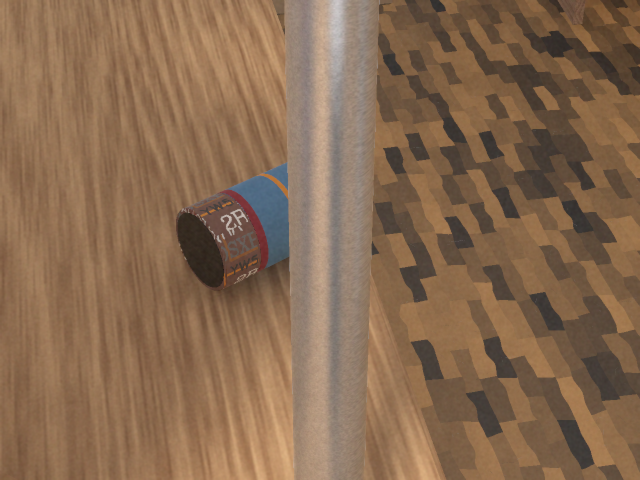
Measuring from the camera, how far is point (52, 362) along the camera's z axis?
13.47 inches

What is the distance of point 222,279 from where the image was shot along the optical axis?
35.6 cm

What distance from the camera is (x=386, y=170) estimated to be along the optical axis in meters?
1.493

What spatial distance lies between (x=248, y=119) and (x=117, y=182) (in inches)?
2.21

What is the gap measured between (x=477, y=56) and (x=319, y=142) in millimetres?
1564

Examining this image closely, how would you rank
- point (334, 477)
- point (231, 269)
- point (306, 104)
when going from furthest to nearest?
point (231, 269), point (334, 477), point (306, 104)

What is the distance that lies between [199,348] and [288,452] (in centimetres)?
4.6

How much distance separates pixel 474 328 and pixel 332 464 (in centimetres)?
106.6

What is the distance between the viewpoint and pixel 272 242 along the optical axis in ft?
1.177

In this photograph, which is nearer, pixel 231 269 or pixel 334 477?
pixel 334 477

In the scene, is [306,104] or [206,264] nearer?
[306,104]

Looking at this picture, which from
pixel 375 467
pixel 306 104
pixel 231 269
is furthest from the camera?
pixel 231 269

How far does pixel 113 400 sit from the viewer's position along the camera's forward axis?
0.331 metres

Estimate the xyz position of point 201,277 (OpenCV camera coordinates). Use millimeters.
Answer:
(-35, 11, 366)

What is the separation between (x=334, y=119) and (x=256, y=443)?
0.161 m

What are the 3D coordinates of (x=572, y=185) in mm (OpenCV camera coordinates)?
(297, -64, 1469)

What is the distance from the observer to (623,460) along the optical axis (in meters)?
1.131

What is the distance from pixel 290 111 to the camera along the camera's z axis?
0.178 metres

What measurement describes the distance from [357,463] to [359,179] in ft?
0.203

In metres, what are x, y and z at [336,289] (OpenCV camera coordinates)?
(0.003, 0.008, 0.193)

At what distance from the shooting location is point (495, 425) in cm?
116.6

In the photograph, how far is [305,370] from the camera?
20.6cm

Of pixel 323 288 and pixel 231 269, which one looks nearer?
pixel 323 288
